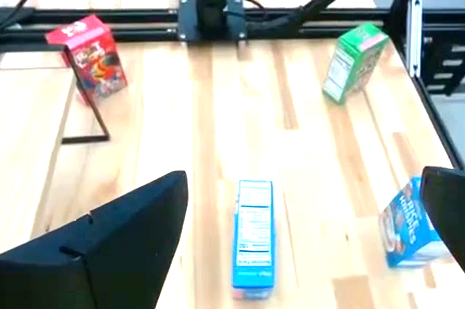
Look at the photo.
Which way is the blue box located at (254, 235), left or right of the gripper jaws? Left, that's it.
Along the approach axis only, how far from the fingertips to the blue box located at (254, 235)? Approximately 23.2 cm.
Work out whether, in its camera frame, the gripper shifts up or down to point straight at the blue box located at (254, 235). Down.
